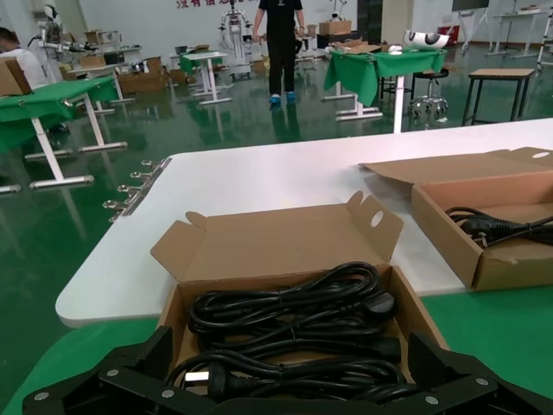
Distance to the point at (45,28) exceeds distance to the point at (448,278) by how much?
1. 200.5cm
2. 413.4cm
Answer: 2. 413.4cm
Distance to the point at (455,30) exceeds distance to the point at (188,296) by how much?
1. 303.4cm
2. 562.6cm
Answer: 2. 562.6cm
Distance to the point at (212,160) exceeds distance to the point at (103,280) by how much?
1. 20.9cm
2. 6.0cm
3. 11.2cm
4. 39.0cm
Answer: 4. 39.0cm
